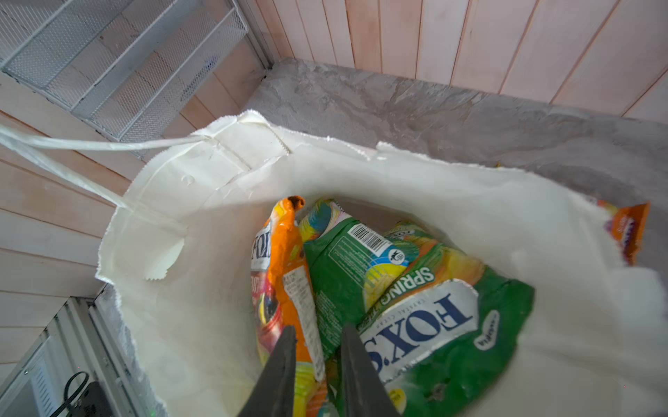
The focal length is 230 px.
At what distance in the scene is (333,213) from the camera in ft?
0.63

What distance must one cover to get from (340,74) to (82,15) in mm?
454

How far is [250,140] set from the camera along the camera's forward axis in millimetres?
157

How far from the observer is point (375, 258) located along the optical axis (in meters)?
0.16

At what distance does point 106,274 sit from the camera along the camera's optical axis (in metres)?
0.14

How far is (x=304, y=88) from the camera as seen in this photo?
0.57 m

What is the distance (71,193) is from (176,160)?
467 millimetres

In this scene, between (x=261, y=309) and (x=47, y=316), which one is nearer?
(x=261, y=309)

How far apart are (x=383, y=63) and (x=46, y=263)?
77.5cm

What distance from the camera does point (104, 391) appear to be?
405mm

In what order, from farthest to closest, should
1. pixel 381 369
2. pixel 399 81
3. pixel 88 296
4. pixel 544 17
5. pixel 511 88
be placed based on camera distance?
pixel 88 296 > pixel 399 81 > pixel 511 88 > pixel 544 17 > pixel 381 369

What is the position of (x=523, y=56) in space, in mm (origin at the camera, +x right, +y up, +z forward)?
(304, 207, 347)

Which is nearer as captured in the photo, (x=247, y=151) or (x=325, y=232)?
(x=247, y=151)

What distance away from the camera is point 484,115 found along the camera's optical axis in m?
0.39

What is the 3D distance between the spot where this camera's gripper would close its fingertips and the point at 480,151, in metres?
0.39

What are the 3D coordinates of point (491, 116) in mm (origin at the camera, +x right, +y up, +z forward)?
(280, 136, 382)

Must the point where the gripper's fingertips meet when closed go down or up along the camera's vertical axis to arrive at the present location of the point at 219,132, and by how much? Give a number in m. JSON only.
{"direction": "up", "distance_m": 0.095}

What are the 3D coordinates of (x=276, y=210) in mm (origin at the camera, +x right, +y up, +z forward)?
(-30, -3, 158)

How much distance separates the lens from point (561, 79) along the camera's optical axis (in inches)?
13.41

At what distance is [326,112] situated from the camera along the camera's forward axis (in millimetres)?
510

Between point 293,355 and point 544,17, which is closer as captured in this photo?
point 293,355

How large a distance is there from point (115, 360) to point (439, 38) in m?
0.79

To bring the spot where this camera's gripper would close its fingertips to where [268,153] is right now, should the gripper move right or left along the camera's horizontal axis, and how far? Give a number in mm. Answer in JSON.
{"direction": "left", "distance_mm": 37}

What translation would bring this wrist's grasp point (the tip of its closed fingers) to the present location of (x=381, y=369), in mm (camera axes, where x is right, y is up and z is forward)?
(36, -40, 43)

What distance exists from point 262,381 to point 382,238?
4.85 inches

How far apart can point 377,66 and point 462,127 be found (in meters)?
0.23

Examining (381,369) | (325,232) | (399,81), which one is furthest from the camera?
(399,81)
